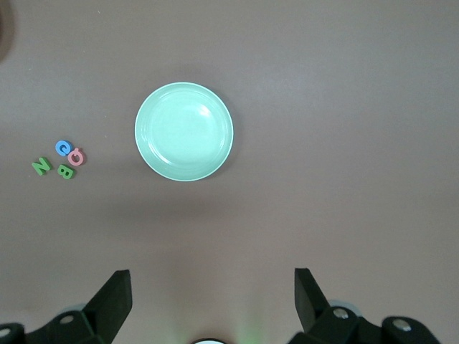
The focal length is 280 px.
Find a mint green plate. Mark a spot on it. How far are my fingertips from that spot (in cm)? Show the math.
Where the fingertips would meet: at (212, 274), depth ≈ 16.4 cm
Mint green plate: at (183, 125), depth ≈ 57.7 cm
Forward = object depth − fingertip depth = 57.7 − 16.4 = 41.3 cm
Right of the fingertips ≈ -8.7 cm
Down from the fingertips ≈ -16.0 cm
Distance = √(forward² + right² + down²) = √(41.3² + (-8.7)² + (-16.0)²) = 45.1 cm
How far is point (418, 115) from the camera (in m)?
0.568
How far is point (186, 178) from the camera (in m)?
0.582
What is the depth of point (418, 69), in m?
0.551
